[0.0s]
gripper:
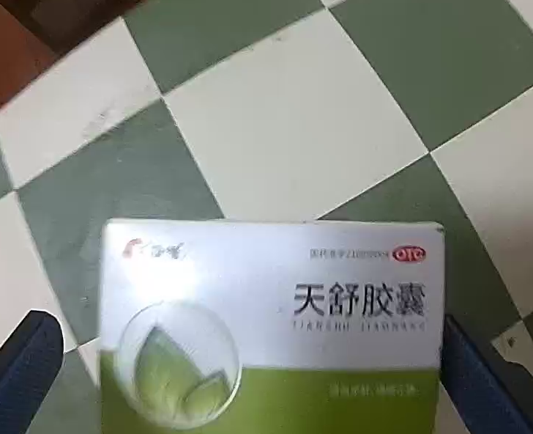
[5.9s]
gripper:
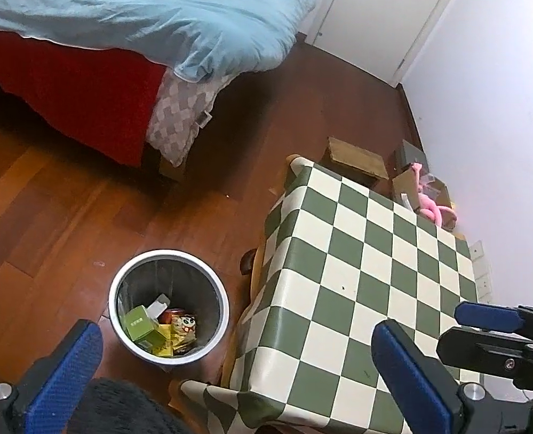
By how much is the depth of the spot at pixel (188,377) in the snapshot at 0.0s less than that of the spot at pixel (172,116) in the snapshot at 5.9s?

78.7 centimetres

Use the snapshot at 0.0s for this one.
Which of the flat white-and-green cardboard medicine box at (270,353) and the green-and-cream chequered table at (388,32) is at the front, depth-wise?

the flat white-and-green cardboard medicine box

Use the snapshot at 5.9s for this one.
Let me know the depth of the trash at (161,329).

about 73.5 centimetres

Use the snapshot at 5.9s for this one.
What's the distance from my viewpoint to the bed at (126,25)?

about 72.0 centimetres

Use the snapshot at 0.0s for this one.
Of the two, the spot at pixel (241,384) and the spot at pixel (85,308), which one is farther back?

the spot at pixel (85,308)

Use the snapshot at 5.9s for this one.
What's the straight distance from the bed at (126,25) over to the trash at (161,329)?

about 80.9 centimetres

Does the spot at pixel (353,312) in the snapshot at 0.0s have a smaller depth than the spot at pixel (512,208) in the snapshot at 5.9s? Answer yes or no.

yes

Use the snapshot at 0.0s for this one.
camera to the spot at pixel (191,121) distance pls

about 18.8 centimetres

